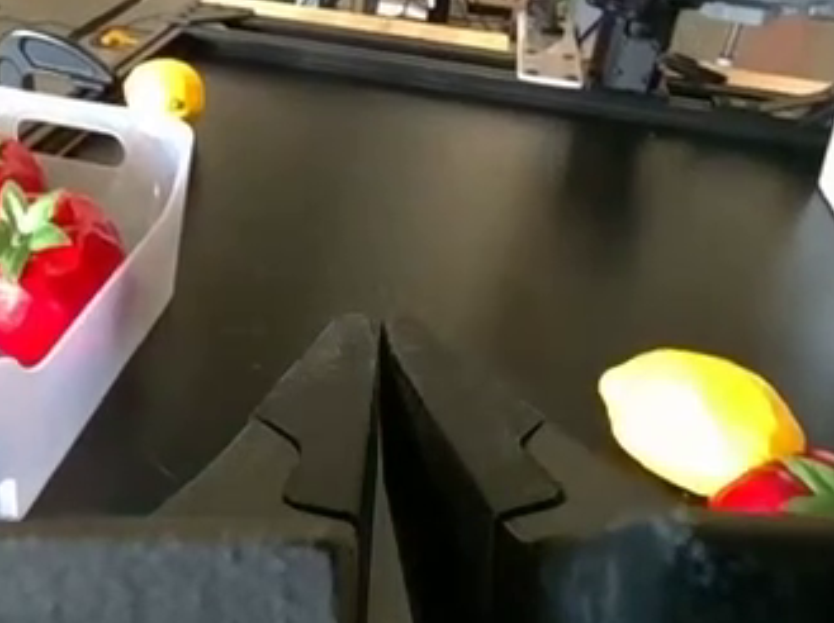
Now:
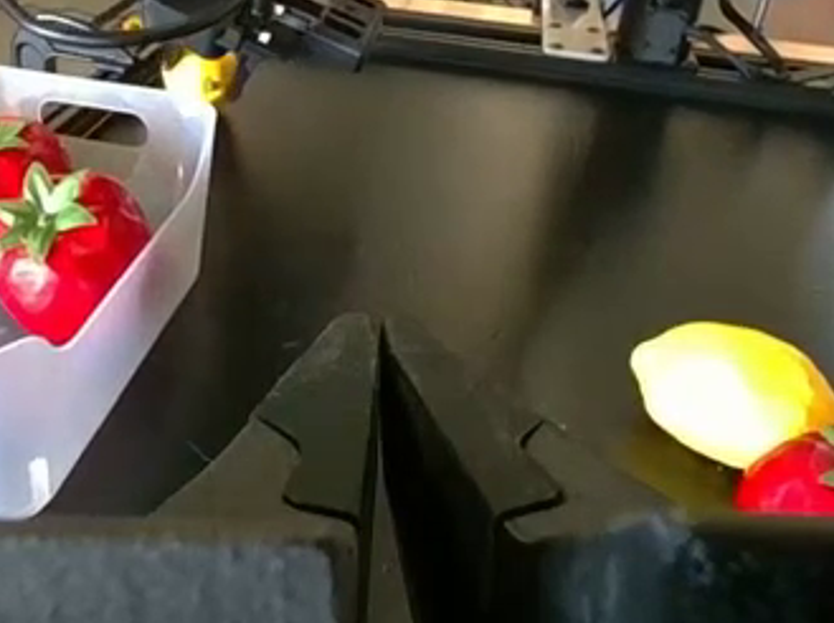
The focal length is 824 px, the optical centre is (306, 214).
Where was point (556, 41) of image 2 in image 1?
[531, 67]
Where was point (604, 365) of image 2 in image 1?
[573, 388]
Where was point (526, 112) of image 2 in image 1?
[501, 137]
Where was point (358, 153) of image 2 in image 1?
[334, 175]
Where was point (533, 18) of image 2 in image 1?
[509, 44]
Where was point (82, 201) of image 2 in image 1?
[57, 221]
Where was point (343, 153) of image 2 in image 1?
[319, 174]
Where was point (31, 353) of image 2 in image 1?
[1, 374]
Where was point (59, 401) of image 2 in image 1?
[28, 424]
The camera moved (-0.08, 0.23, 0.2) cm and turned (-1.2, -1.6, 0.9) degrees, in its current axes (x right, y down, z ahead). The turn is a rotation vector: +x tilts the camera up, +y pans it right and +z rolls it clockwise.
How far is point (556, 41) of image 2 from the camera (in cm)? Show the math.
Same point in image 1: (531, 67)
Lens distortion: small
With the camera's turn undone = (531, 67) rotated by (1.2, 1.6, -0.9) degrees = (554, 44)
Shift in y = 44 - 41 = 3 px, too small to triangulate
Depth ~ 65.6 cm
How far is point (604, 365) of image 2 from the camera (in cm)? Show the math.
Same point in image 1: (573, 388)
Lens distortion: small
With the camera's turn undone = (573, 388) rotated by (1.2, 1.6, -0.9) degrees = (600, 367)
Shift in x = 600 - 604 = -4 px, too small to triangulate
Depth ~ 35.2 cm
